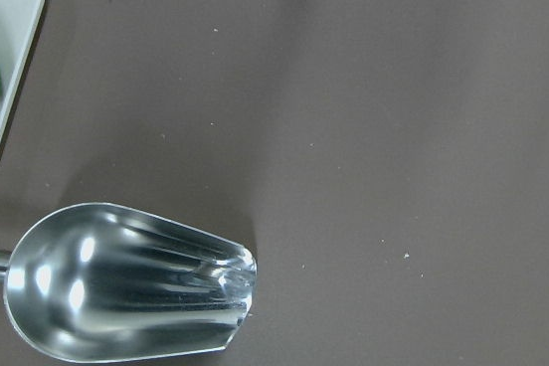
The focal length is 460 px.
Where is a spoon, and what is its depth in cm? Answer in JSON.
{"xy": [108, 281], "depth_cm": 29.2}
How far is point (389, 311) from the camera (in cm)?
31.5
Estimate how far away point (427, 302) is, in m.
0.315
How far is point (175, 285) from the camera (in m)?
0.301
